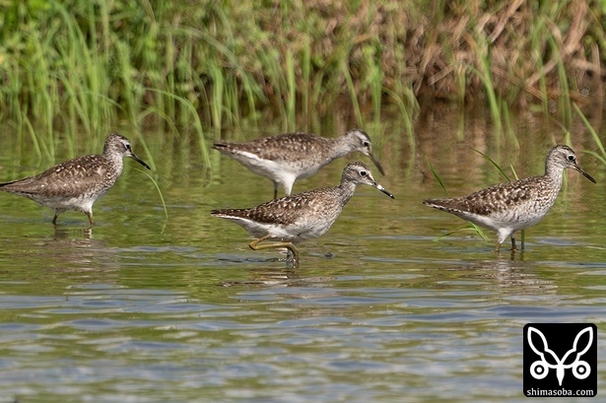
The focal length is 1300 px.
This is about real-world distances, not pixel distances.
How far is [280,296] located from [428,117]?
1367cm

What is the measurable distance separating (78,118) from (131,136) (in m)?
1.82

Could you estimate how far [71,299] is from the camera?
34.4ft

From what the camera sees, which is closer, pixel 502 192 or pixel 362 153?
pixel 502 192

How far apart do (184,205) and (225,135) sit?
234 inches

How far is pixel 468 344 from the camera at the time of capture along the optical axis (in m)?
9.20

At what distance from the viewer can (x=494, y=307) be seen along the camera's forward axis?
1033 cm

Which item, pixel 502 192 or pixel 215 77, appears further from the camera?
pixel 215 77

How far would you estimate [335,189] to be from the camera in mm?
13220

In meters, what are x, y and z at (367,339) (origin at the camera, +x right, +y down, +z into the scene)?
(0.46, 0.99, 9.33)

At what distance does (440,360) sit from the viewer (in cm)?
880

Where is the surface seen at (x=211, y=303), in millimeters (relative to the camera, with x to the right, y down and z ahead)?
(-732, 818, 10394)

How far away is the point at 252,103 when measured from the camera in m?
19.4

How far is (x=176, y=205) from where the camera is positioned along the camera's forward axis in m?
15.6

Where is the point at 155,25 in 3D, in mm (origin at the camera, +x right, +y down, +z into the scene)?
(-2412, -2878, 21251)

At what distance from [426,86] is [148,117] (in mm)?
5352

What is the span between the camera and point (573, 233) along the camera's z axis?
13827 millimetres

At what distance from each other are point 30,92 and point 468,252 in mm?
10895

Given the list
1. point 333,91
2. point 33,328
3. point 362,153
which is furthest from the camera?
point 333,91

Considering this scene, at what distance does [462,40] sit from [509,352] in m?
15.4

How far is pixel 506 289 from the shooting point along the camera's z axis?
11112 mm

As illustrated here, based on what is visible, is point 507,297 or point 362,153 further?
point 362,153

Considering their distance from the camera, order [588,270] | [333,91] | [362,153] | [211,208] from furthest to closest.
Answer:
[333,91] > [362,153] > [211,208] > [588,270]
